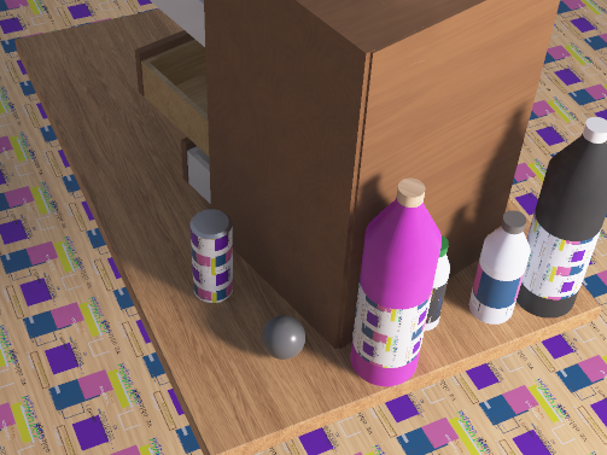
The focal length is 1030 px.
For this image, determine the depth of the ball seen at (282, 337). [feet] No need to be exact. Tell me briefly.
Roughly 4 ft.
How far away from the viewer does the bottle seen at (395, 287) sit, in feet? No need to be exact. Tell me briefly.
Roughly 4 ft from the viewpoint.
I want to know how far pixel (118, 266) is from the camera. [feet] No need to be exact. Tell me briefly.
Estimated at 5 ft.
